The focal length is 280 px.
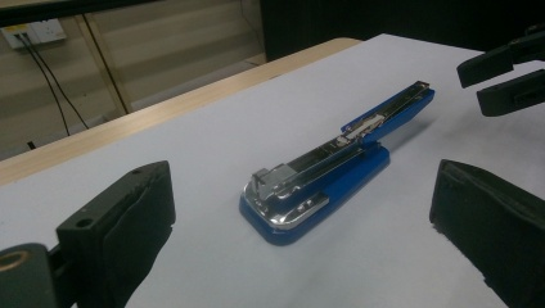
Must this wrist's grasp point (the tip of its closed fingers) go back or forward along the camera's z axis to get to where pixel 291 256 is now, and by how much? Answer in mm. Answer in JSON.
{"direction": "forward", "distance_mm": 69}

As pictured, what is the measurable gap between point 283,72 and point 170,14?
111.0 centimetres

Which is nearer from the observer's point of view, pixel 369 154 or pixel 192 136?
pixel 369 154

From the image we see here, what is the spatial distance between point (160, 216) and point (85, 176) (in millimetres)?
228

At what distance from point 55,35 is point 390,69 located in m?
1.242

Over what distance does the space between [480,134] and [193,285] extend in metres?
0.289

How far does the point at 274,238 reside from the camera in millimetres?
186

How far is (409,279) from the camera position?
0.164 meters

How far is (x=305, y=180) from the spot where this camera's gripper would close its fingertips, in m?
0.091

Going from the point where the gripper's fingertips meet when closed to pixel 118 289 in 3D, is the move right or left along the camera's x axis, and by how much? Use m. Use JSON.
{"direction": "left", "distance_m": 0.046}

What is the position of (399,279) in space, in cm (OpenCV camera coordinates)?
(7.6, 7.5, 16.4)

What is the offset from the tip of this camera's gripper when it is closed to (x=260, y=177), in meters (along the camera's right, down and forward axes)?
(-0.018, 0.009, 0.073)

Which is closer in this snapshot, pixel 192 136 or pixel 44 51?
pixel 192 136

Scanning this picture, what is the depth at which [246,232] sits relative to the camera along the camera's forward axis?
19.9 cm

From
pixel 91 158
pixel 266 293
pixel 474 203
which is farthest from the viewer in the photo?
pixel 91 158

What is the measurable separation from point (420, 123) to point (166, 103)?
34.7 centimetres

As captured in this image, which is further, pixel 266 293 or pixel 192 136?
pixel 192 136

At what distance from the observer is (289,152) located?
0.268 m

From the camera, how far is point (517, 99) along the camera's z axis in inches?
8.26

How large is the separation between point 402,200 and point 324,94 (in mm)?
188

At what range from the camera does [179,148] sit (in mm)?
287

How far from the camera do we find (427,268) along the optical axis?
0.168 meters

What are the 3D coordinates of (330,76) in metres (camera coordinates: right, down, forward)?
(0.086, -0.112, 0.401)

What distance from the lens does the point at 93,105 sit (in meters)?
1.248

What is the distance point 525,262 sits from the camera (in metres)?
0.062

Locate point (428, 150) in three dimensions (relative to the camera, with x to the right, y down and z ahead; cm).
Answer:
(14.5, -0.3, 25.5)

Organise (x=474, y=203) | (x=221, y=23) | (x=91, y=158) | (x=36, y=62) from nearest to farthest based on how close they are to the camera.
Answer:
(x=474, y=203) → (x=91, y=158) → (x=36, y=62) → (x=221, y=23)
